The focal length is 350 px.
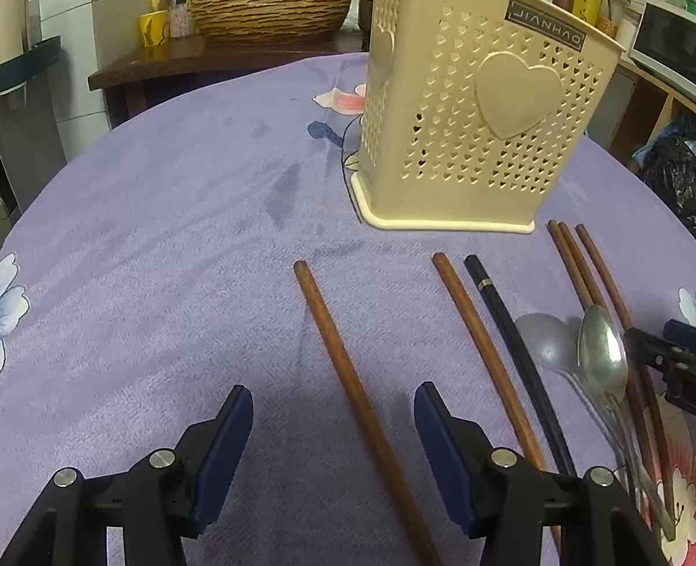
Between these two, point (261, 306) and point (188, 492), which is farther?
point (261, 306)

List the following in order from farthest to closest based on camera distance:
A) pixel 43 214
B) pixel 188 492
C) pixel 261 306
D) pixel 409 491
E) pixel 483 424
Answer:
pixel 43 214
pixel 261 306
pixel 483 424
pixel 409 491
pixel 188 492

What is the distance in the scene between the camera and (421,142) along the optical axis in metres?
0.171

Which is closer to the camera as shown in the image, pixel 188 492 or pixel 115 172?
pixel 188 492

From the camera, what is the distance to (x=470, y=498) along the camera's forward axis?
0.064 m

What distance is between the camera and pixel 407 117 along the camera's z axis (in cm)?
15.8

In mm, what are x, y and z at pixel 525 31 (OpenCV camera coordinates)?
(85, -120, 120)

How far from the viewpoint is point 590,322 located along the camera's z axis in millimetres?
157

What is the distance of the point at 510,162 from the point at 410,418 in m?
0.155

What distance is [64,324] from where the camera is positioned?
13.5 centimetres

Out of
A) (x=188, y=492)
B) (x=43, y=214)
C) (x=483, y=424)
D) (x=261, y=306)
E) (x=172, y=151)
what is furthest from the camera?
(x=172, y=151)

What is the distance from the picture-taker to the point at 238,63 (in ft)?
1.903

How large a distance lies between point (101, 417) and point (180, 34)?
1046 millimetres

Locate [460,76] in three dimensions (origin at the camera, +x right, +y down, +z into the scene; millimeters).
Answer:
(54, -98, 140)

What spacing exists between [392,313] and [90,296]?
15.7 centimetres

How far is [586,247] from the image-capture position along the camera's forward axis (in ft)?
0.769

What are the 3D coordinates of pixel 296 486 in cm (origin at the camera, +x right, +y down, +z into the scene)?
(-1.8, 7.3, 11.0)

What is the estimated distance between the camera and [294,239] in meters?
0.192

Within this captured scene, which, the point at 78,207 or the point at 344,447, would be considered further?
the point at 78,207

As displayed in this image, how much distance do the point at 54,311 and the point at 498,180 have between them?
0.866ft

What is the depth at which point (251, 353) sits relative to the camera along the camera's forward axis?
143mm

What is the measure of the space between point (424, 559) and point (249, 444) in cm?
7.9

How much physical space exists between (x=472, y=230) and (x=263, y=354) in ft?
0.512
